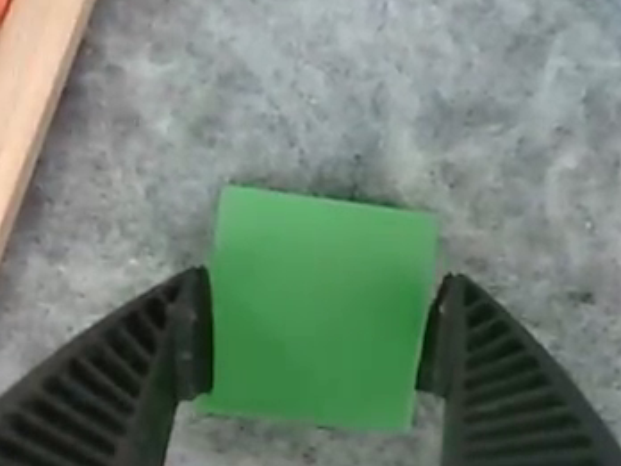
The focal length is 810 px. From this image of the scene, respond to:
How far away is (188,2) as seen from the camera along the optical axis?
13.5cm

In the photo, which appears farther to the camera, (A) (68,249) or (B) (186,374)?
(A) (68,249)

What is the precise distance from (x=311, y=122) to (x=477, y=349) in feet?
0.161

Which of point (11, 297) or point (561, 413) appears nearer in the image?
point (561, 413)

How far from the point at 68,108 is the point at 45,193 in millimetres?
15

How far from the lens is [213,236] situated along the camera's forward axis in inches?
5.46

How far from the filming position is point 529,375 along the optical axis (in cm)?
10.6

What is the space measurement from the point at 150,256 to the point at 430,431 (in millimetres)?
57

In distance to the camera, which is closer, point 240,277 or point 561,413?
point 561,413

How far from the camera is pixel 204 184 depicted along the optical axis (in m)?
0.138

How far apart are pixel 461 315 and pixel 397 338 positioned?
0.69 inches

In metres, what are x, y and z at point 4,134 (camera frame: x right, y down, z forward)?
(-0.048, -0.015, 0.124)

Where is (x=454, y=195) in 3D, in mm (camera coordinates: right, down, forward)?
(25, -7, 143)

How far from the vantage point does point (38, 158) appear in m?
0.134

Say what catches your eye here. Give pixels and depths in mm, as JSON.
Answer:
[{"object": "green square", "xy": [320, 302], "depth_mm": 131}]

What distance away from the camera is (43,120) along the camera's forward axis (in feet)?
0.413

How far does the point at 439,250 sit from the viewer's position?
0.144m

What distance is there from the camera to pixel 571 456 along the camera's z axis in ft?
0.305
